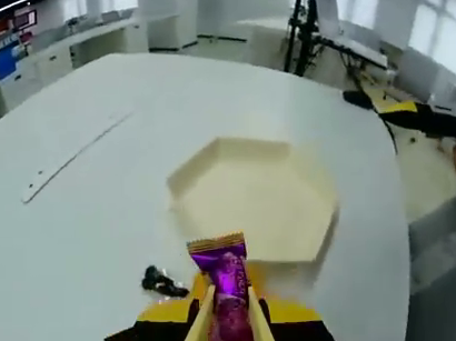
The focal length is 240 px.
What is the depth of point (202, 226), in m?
0.279
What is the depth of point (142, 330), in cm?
7.5
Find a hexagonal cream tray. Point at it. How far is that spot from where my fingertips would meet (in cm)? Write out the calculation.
Where the fingertips would meet: at (221, 289), depth ≈ 12.4 cm
Hexagonal cream tray: at (258, 188), depth ≈ 32.5 cm
Ahead = object depth − fingertip depth = 32.5 − 12.4 = 20.1 cm
Right of the fingertips ≈ 4.8 cm
Down from the fingertips ≈ -6.5 cm
Total distance = √(ahead² + right² + down²) = √(20.1² + 4.8² + (-6.5)²) = 21.7 cm
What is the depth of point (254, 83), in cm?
59.0
